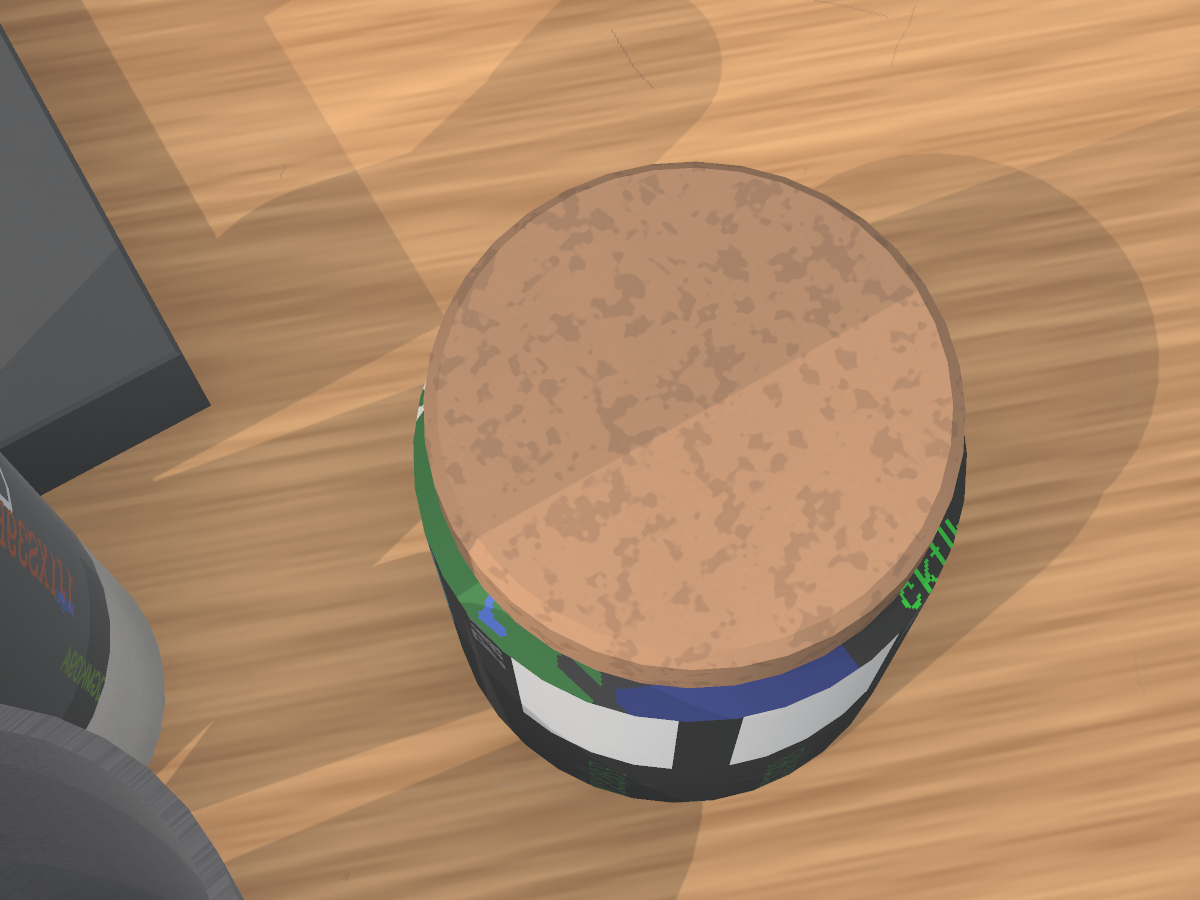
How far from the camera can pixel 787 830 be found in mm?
339

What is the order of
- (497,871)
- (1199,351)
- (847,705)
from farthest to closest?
(1199,351) > (497,871) > (847,705)

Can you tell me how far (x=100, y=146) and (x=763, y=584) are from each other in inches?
7.59

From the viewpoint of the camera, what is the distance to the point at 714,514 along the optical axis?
0.845 feet

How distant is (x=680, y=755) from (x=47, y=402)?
5.05 inches

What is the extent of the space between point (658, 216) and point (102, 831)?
11.7 centimetres

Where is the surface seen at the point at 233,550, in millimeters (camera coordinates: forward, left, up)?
(357, 67, -18)

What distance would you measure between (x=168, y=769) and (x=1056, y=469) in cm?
16.9

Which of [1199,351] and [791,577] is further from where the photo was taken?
[1199,351]

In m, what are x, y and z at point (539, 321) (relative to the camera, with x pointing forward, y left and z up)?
(0.267, 0.008, 0.018)

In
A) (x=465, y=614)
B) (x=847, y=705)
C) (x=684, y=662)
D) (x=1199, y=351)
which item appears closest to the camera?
(x=684, y=662)

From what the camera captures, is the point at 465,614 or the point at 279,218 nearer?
the point at 465,614

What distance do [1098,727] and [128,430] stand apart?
0.597 feet

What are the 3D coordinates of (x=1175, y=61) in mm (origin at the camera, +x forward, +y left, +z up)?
(388, -114, 77)

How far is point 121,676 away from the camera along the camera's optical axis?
0.318m

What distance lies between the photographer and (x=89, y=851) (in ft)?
0.948

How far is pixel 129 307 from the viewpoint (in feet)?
1.125

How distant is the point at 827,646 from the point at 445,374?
0.206 feet

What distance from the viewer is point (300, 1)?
395 millimetres

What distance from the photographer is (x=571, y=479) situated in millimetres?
259

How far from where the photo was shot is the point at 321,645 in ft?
1.151

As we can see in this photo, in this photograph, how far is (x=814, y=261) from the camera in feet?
0.884
